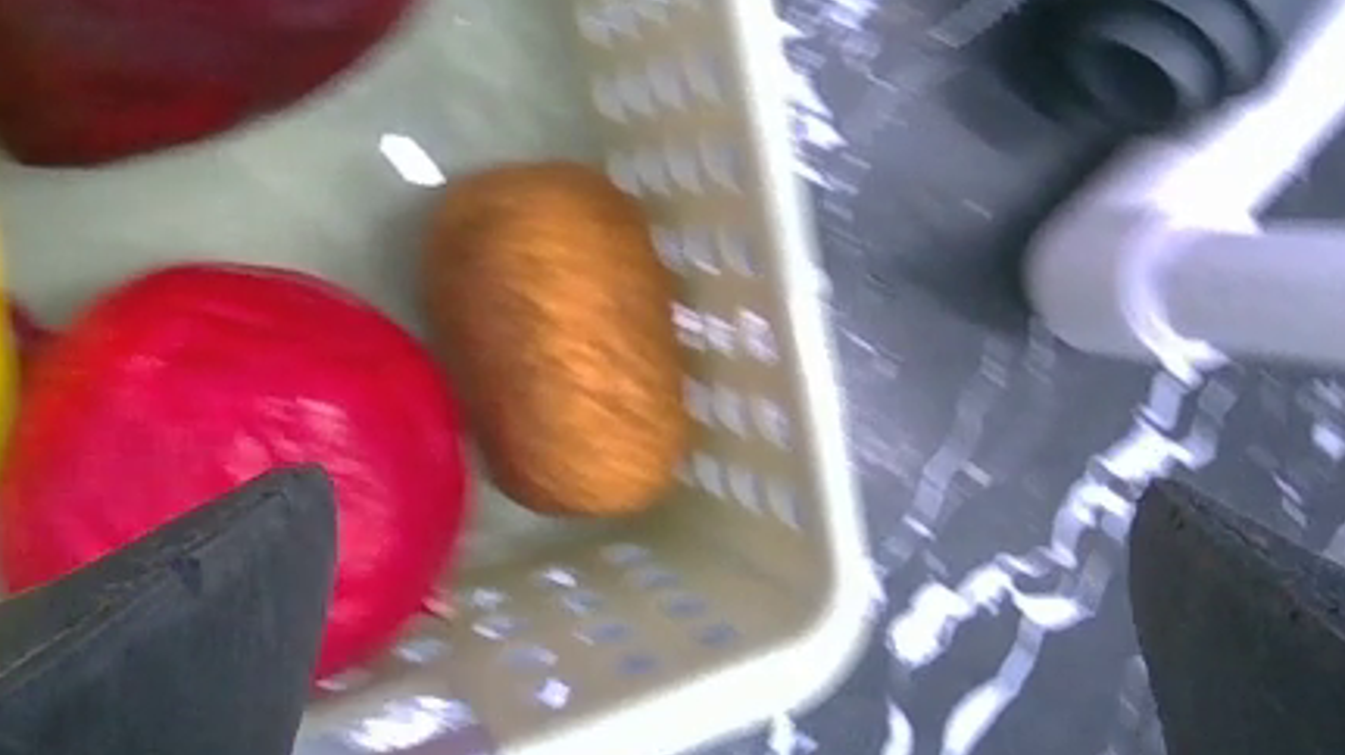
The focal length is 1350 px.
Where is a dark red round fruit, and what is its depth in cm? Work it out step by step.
Pixel: (232, 372)
Edges: (22, 396), (462, 516)
Span in the image = sqrt((462 - 22)^2 + (516 - 396)^2) = 456 px
True span ≈ 6.8 cm
Distance = focal length * true span / span in the image = 1350 * 6.8 / 456 = 20.1 cm
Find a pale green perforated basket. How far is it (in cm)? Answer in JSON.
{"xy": [638, 634], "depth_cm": 23.4}
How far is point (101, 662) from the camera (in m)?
0.095
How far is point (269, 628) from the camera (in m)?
0.128
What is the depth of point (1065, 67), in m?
0.328
